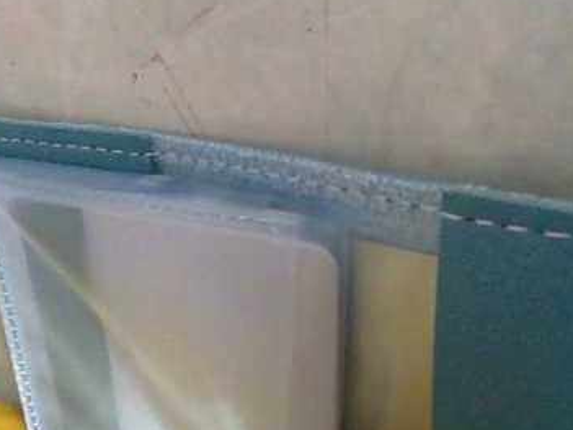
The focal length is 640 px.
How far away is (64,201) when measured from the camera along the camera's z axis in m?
0.089

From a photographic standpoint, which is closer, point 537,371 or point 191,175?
point 537,371

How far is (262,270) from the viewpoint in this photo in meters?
0.077

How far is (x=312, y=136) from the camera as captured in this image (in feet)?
0.251

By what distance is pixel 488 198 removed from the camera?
0.064m

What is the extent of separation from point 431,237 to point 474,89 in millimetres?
16

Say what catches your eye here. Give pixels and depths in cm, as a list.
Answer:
- pale yellow card (390, 349): 7.7 cm
- white card (244, 316): 8.1 cm

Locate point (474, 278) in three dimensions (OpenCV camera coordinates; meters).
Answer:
(0.019, 0.007, 0.066)

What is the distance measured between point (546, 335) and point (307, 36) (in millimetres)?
41

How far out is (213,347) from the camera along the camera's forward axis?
3.33 inches

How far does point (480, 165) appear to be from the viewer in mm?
66

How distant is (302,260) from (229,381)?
0.022 metres

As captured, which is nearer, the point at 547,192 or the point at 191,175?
the point at 547,192

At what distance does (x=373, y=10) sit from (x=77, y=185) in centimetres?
4.6

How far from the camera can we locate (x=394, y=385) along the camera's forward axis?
0.078 m

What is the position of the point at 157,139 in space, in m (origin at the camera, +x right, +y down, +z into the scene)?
(-0.017, -0.010, 0.088)

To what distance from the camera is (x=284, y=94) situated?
0.077 m
